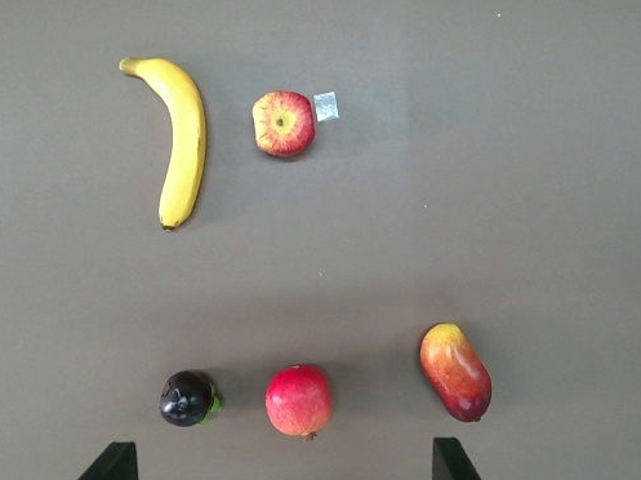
What 3D move, in the hand's own frame, puts the fingertips on the apple at column 283, row 114? Roughly is fine. Travel 3 cm left, 18 cm up and 36 cm forward.
